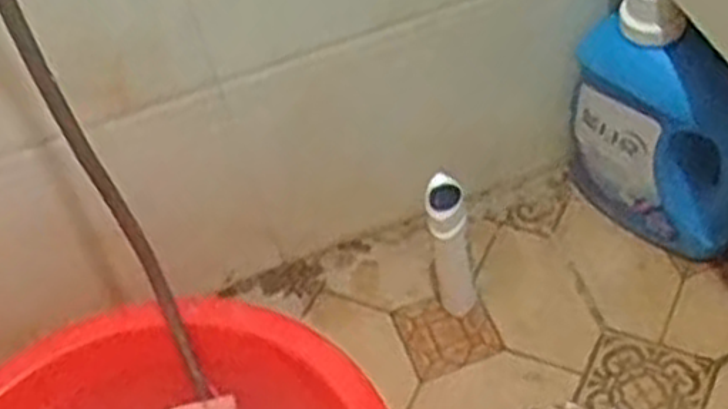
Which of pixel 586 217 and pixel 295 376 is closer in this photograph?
pixel 295 376

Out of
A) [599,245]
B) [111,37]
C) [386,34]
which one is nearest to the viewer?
[111,37]

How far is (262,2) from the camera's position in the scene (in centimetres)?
93.7

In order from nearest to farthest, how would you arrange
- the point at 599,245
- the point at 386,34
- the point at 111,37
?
the point at 111,37 < the point at 386,34 < the point at 599,245

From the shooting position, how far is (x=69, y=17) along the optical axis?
0.901 m

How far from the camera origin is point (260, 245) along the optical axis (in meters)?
1.152

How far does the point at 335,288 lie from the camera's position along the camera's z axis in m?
1.151

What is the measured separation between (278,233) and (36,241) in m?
0.244

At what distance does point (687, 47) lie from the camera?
92.3 cm

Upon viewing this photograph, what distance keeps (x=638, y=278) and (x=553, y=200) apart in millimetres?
135

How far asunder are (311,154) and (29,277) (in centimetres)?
30.1

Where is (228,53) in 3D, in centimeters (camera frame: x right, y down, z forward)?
(-12.0, -13.5, 97.4)

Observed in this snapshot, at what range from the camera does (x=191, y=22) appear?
92.8 cm

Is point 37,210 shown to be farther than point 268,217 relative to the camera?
No

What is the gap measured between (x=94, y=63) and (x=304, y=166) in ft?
0.830

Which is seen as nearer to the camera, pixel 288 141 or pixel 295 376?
pixel 295 376

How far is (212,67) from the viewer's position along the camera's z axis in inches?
38.53

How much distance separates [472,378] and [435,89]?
0.294 meters

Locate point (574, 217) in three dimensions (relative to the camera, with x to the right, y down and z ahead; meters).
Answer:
(0.229, 0.014, 1.149)

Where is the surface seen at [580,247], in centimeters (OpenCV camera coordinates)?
(23.1, 4.5, 112.6)

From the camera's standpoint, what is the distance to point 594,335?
1069mm

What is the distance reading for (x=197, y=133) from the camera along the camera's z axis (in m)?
1.022

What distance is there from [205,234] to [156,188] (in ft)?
0.301
